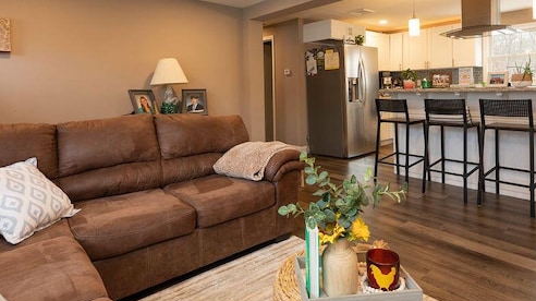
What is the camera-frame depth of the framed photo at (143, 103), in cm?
377.3
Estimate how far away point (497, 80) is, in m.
4.129
